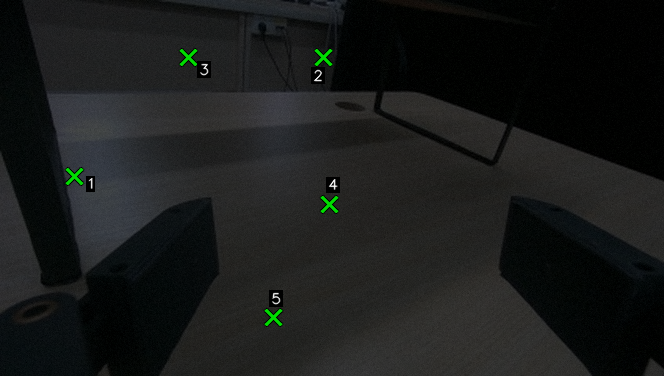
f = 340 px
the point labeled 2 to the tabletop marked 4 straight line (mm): 1689
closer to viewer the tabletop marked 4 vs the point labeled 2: tabletop marked 4
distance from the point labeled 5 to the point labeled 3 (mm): 1440
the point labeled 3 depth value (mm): 1356
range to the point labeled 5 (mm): 160
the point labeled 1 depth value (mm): 237
